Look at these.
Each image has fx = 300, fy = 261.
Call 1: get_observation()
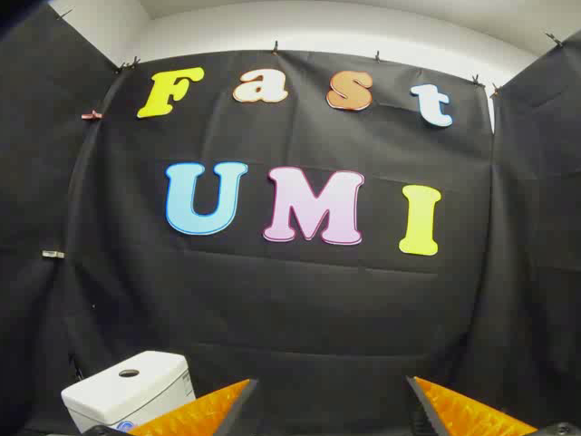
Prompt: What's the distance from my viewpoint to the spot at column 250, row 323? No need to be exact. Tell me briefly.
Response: Estimated at 98 cm.

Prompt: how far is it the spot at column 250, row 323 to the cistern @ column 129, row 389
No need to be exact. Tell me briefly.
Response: Estimated: 62 cm.

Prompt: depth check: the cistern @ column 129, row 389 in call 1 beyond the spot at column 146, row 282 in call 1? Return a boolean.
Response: False

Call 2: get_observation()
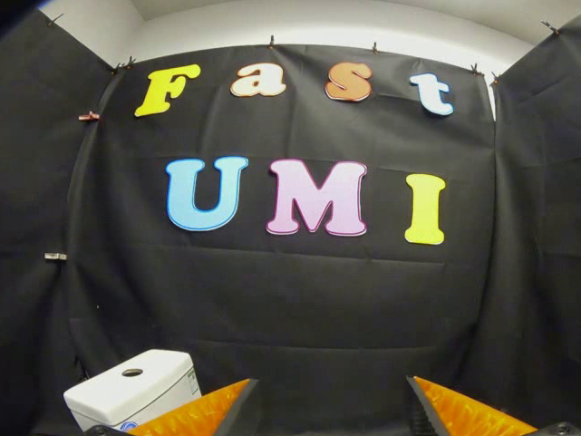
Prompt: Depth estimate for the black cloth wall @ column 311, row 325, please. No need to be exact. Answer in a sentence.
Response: Its depth is about 96 cm.

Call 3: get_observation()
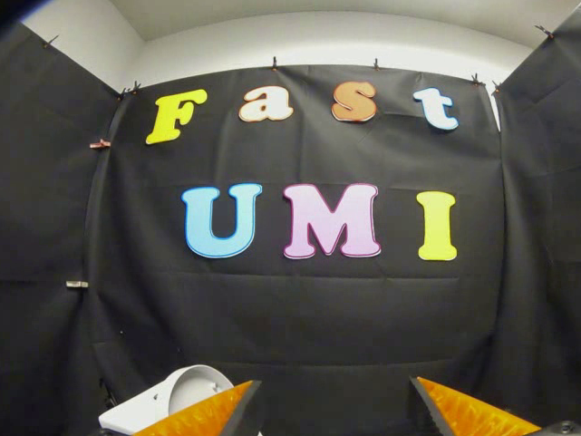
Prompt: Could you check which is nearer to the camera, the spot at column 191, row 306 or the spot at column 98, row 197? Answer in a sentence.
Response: The spot at column 191, row 306 is closer to the camera.

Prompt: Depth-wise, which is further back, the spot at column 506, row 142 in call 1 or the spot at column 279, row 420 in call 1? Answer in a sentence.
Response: The spot at column 506, row 142 in call 1 lies farther out.

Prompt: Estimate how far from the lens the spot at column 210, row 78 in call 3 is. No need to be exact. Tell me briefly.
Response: Approximately 150 cm.

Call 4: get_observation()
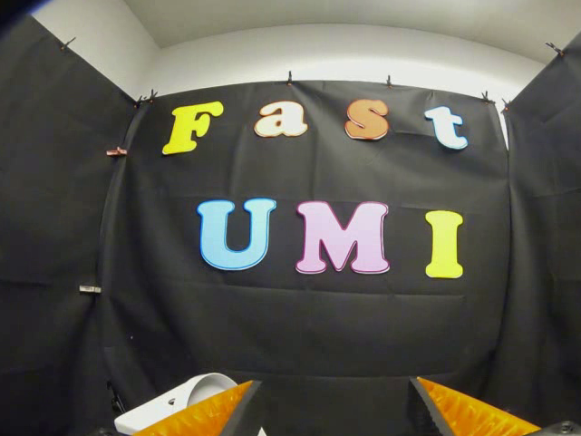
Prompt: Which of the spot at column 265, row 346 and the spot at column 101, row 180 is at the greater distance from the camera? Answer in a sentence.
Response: It's the spot at column 101, row 180.

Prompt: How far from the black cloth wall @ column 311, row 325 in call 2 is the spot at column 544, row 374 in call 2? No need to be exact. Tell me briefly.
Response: Roughly 86 cm.

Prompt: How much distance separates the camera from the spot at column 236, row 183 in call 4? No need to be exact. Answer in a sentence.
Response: It's 128 cm away.

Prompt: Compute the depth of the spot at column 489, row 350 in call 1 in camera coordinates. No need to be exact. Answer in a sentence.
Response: I'd estimate 83 cm.

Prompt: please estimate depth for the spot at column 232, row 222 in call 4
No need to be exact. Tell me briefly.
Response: Close to 120 cm.

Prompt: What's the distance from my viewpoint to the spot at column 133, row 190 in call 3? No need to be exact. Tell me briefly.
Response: 123 cm from the camera.

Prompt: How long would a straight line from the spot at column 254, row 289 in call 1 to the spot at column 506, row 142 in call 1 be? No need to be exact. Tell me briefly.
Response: roughly 138 cm

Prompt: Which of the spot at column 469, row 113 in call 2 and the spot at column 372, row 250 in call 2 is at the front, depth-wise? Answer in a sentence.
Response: The spot at column 372, row 250 in call 2 is in front.

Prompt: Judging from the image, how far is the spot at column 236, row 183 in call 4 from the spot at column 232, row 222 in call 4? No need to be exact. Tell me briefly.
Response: About 21 cm.

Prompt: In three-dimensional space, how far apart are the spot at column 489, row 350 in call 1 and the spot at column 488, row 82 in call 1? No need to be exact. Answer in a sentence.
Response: They're about 186 cm apart.

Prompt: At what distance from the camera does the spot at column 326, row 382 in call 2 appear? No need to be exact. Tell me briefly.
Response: Estimated at 93 cm.

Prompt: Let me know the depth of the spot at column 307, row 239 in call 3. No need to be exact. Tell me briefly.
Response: Roughly 108 cm.

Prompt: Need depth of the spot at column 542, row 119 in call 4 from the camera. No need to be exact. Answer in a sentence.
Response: Its depth is about 101 cm.

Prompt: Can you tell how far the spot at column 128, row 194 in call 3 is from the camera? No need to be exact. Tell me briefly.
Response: Estimated at 122 cm.

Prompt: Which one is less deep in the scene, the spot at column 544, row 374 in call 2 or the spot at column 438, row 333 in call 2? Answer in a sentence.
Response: It looks like the spot at column 544, row 374 in call 2 is nearer.

